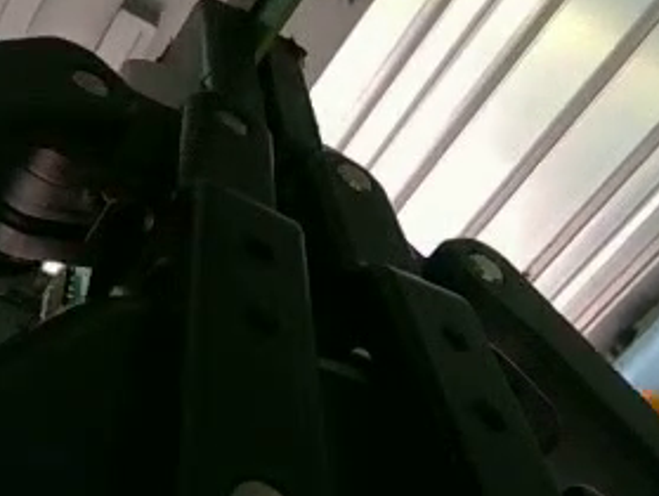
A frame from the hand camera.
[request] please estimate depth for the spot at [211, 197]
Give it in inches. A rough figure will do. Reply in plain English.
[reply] The spot at [211, 197] lies at roughly 4 inches from the camera.
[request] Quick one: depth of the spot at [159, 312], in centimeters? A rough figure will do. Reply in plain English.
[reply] The camera is separated from the spot at [159, 312] by 9 centimeters.
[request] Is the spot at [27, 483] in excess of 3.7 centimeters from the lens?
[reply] Yes
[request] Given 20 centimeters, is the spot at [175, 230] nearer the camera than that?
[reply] Yes
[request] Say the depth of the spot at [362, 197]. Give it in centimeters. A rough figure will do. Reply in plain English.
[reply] From where the picture was taken, the spot at [362, 197] is about 13 centimeters away.
